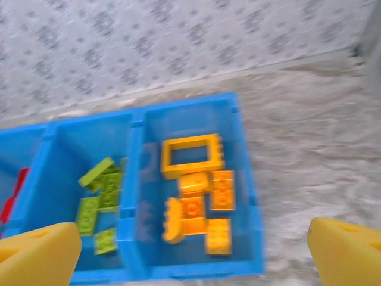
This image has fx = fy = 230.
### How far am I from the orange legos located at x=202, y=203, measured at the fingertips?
25 centimetres from the fingertips.

